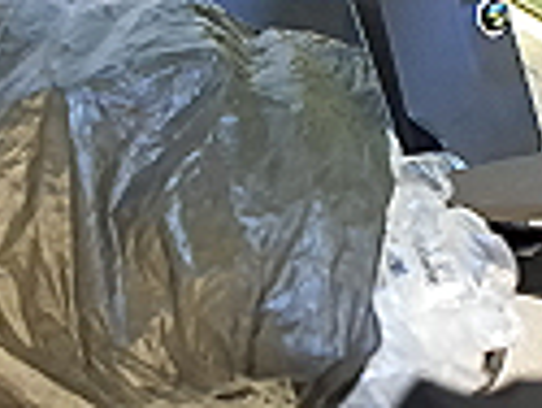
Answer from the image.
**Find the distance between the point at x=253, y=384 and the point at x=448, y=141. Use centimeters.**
46.7 centimeters

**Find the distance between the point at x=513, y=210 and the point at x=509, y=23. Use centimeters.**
52.2 centimeters

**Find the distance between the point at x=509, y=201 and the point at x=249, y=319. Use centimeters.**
13.8 centimeters

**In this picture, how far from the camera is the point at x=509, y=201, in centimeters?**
Roughly 18.1 centimeters.

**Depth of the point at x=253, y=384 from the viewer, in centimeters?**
About 12.9 centimeters from the camera.

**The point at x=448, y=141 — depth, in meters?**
0.504 meters, roughly.

